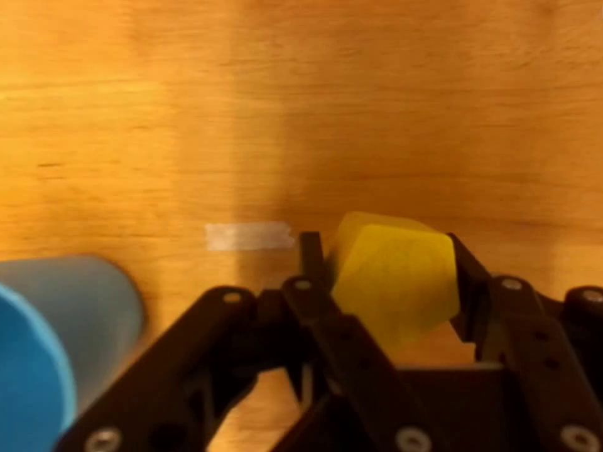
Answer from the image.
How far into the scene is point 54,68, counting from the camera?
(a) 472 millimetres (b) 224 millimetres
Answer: b
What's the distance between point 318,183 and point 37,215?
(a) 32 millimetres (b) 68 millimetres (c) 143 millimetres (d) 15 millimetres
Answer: c
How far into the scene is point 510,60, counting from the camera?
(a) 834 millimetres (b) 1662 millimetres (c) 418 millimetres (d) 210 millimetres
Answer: d
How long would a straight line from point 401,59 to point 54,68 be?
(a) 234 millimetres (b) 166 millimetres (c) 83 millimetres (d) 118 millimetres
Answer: b
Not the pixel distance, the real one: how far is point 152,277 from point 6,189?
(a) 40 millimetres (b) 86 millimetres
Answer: b
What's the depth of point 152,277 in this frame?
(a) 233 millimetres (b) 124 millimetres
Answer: a
